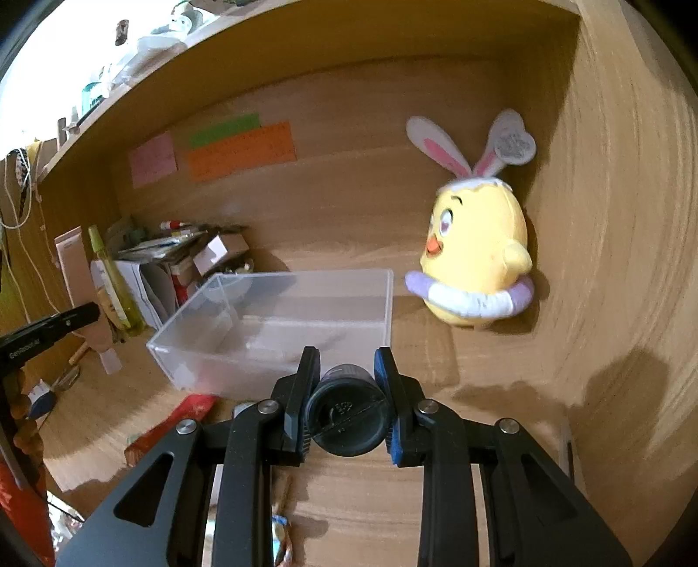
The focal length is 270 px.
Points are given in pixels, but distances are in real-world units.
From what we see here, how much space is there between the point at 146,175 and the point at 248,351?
1.416 ft

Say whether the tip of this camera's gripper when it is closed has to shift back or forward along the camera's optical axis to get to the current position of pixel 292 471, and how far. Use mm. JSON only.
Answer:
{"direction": "forward", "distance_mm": 61}

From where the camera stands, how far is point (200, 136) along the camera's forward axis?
364mm

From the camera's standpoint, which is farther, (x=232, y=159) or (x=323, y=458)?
(x=232, y=159)

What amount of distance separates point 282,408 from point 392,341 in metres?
0.258

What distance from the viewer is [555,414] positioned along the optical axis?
183mm

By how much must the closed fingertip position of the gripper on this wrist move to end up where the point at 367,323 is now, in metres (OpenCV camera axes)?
(0.030, 0.008, 0.227)

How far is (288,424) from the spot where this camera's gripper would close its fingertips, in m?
0.059

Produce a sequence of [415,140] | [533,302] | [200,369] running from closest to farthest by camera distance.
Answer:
[200,369] → [533,302] → [415,140]

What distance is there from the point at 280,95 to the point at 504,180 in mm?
348

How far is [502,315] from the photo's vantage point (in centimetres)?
23.1

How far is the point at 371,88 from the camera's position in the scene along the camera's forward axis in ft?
0.977

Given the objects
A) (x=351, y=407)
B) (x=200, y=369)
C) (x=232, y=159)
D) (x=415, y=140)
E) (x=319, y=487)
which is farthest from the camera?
(x=232, y=159)

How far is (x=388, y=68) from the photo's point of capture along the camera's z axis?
0.276 metres

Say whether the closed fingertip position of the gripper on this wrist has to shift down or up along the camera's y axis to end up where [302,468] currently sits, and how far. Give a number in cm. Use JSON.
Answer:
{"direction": "down", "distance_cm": 11.7}

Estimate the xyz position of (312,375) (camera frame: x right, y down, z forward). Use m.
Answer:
(-0.012, 0.032, 0.098)

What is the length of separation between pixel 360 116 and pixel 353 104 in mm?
21

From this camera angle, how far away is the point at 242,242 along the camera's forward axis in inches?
17.47

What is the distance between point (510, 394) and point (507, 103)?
368 mm

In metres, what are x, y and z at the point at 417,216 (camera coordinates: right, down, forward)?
(0.111, -0.110, 0.389)

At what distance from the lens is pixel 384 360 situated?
0.104 meters

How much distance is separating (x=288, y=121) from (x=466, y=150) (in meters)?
0.262

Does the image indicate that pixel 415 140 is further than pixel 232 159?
No

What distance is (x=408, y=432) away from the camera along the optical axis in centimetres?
7.0

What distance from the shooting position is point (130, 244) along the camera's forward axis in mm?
443

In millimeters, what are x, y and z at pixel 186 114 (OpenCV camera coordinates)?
(-270, -302, 332)

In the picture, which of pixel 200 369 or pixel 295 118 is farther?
pixel 295 118
